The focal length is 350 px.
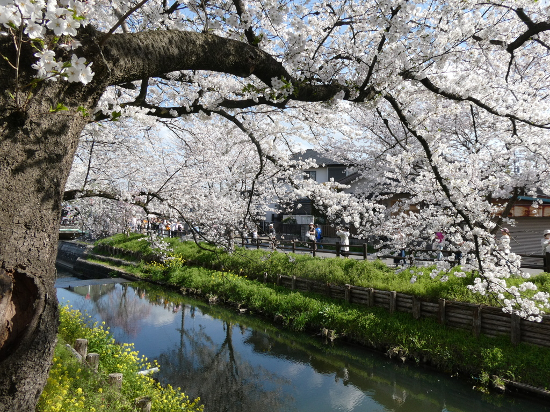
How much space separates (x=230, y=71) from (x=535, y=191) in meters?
8.70

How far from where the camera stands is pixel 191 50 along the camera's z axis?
2332 mm

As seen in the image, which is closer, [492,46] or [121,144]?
[492,46]

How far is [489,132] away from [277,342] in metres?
8.22

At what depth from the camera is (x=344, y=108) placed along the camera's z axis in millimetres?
5801

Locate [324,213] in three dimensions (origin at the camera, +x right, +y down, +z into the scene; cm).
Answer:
(83, 12, 588)

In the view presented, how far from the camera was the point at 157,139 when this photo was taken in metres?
12.9

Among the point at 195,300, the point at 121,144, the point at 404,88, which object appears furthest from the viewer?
the point at 195,300

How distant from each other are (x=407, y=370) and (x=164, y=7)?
26.7 feet

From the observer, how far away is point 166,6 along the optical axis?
190 inches

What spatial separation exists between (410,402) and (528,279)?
4.03 metres

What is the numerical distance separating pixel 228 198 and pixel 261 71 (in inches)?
528

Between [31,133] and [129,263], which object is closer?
[31,133]

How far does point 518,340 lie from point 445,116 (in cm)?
654

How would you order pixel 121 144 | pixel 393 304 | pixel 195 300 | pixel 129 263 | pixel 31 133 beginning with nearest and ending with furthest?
pixel 31 133
pixel 121 144
pixel 393 304
pixel 195 300
pixel 129 263

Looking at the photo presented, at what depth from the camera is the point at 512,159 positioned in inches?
358

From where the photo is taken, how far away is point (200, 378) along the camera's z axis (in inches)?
299

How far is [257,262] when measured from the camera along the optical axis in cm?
1009

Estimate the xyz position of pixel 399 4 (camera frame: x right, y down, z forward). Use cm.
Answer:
(113, -183, 319)

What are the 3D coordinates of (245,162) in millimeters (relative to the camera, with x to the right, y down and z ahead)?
(-1342, -1946, 15828)

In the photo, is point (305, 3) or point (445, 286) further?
point (445, 286)

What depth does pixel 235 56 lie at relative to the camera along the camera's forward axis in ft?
8.23

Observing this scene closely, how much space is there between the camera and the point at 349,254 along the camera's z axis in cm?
1198
